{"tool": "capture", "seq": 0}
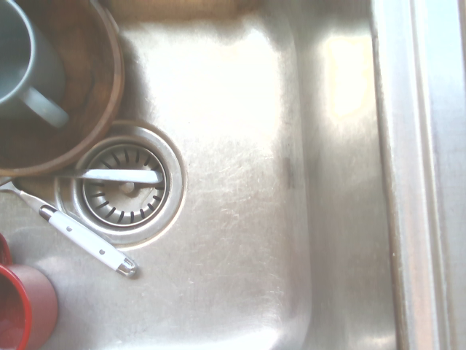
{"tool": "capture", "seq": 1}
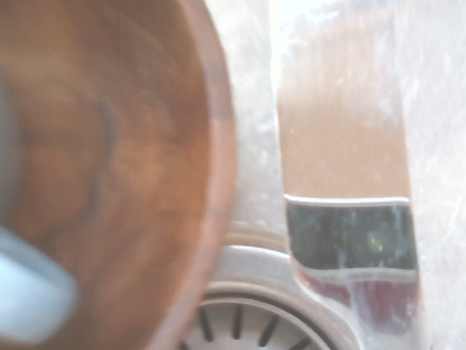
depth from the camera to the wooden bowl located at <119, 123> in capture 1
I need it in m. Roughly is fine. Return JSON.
{"result_m": 0.24}
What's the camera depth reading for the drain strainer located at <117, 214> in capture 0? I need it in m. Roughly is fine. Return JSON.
{"result_m": 0.43}
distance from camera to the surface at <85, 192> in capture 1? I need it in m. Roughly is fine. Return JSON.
{"result_m": 0.24}
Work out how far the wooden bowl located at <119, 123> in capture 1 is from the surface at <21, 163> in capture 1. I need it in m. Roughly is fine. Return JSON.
{"result_m": 0.03}
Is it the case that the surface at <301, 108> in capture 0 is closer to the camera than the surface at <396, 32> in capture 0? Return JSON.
{"result": false}
